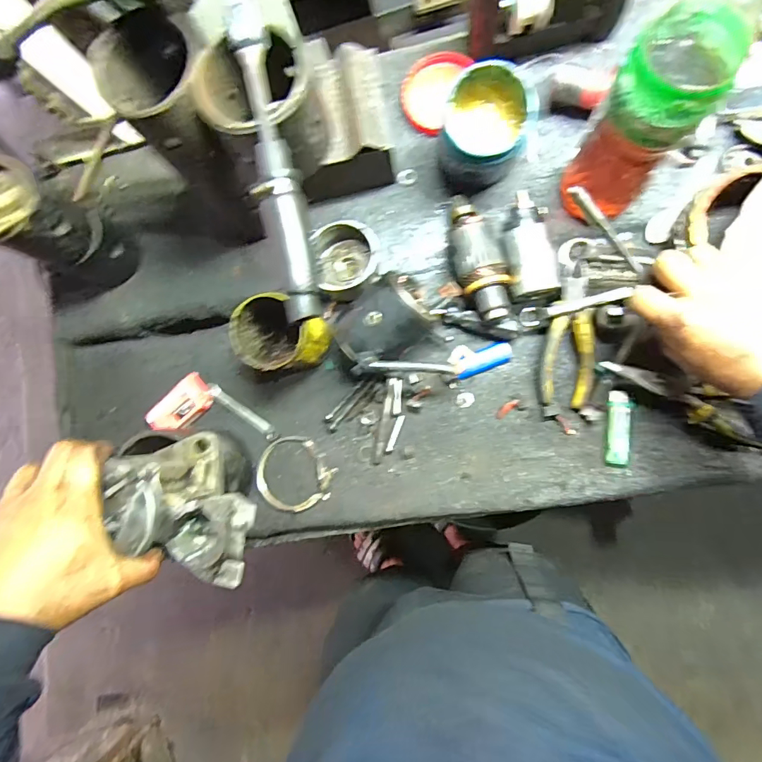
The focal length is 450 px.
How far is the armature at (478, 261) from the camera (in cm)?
50.5
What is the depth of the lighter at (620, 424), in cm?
49.7
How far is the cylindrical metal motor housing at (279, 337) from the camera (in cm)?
50.5
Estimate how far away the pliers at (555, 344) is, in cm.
50.0
